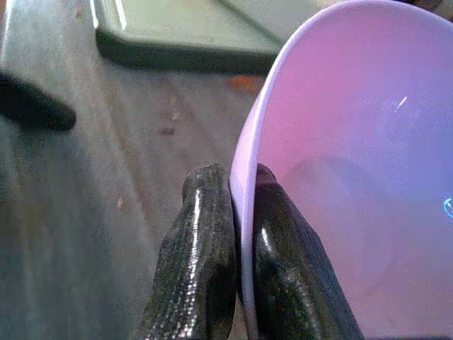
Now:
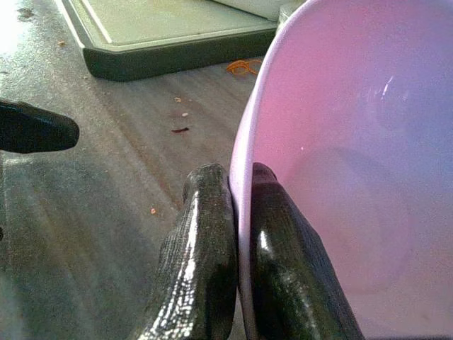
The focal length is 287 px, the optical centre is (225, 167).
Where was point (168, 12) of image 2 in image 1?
[189, 9]
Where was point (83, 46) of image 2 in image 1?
[97, 23]
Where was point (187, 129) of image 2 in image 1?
[173, 131]
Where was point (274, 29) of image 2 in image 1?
hidden
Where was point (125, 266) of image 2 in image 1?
[79, 249]
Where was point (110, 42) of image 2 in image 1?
[124, 26]
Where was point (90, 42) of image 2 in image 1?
[106, 22]
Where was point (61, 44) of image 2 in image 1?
[77, 13]
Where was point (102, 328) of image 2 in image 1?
[43, 300]
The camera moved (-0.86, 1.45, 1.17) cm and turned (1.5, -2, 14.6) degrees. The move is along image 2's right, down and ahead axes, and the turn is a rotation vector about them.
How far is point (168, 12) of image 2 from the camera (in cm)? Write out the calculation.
Match in image 1: (189, 9)
Lens distortion: small
With the camera's turn undone = (189, 9) rotated by (-1.5, 2, -14.6) degrees = (163, 32)
Disparity in y = 32 - 12 = 20 px
Pixels from centre = 32 - 167 = -135 px
Depth = (focal length * move down - pixels from centre * move ahead) / disparity = (287 * 1.45 - (-135) * 1.17) / 20 = (416.15 - (-157.95)) / 20 = 574.1 / 20 = 28.7 cm
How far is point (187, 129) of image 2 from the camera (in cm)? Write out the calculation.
Match in image 1: (173, 131)
Lens distortion: small
With the camera's turn undone = (173, 131) rotated by (-1.5, 2, -14.6) degrees = (177, 152)
Disparity in y = 152 - 129 = 23 px
Pixels from centre = 152 - 167 = -15 px
Depth = (focal length * move down - pixels from centre * move ahead) / disparity = (287 * 1.45 - (-15) * 1.17) / 23 = (416.15 - (-17.55)) / 23 = 433.7 / 23 = 18.9 cm
